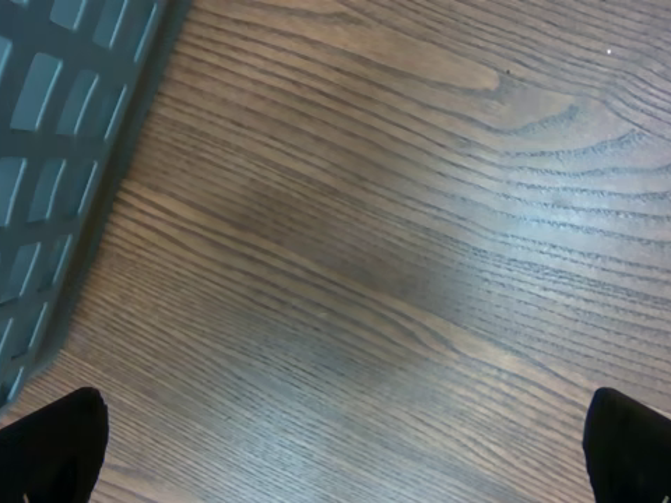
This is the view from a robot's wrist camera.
* **est. distance the spot at pixel [109, 467] to the spot at pixel [290, 450] (millimeters):** 116
* **the spot at pixel [290, 450] depth (millimeters):** 258
* **lens-to-spot at pixel [236, 63] distance (millimeters):** 236
* **the spot at pixel [109, 467] or the spot at pixel [614, 350] farther away:** spot at pixel [109, 467]
* **the spot at pixel [123, 183] distance from lens (millimeters):** 253
* **Euclidean the spot at pixel [418, 419]–the spot at pixel [619, 285] (millimeters):** 124
* **viewer distance to the spot at pixel [418, 419] (millimeters):** 245
